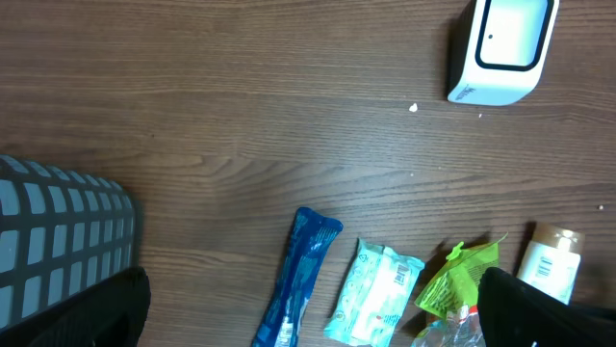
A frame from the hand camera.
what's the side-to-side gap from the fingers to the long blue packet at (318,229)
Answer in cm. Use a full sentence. Compared with the fingertips, the long blue packet at (318,229) sits off to the side by 1.0 centimeters to the right.
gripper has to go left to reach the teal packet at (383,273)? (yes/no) no
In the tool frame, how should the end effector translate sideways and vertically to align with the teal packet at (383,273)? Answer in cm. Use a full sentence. In the gripper frame, pointing the fingers straight at the teal packet at (383,273) calls for a shift of 8.9 centimeters to the right and 19.8 centimeters down.
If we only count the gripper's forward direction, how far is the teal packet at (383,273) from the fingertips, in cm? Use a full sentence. The approach-axis offset between the TCP and the teal packet at (383,273) is 21.3 centimeters.
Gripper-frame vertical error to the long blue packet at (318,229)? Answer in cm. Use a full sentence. The up/down move of the end effector in its own frame that lines it up with the long blue packet at (318,229) is 15.4 centimeters down.
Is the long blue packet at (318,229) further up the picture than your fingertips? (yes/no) Yes.
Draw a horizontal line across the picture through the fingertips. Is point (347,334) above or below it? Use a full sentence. In the picture, point (347,334) is below the fingertips.
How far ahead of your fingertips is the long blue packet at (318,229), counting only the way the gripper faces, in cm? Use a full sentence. In the gripper's forward direction, the gap from the tips to the long blue packet at (318,229) measures 23.9 centimeters.
